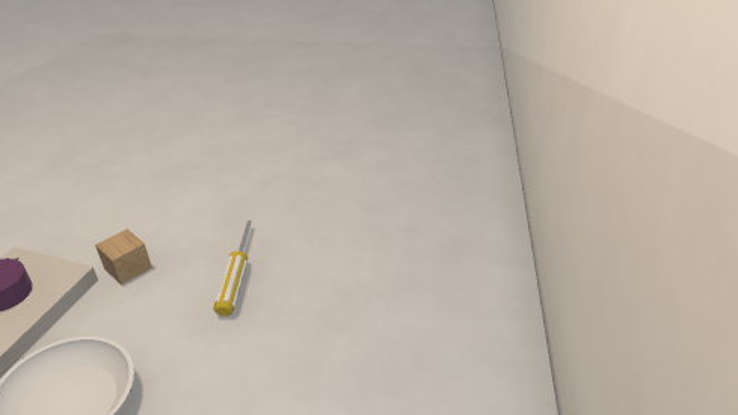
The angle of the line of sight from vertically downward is 53°.
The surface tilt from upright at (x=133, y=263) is 0°.
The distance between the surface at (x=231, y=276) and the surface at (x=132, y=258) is 0.104 meters.
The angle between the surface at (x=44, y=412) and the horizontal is 0°.
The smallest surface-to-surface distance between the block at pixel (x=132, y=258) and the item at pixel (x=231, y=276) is 0.078 meters.
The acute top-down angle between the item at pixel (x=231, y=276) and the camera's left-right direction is 88°.
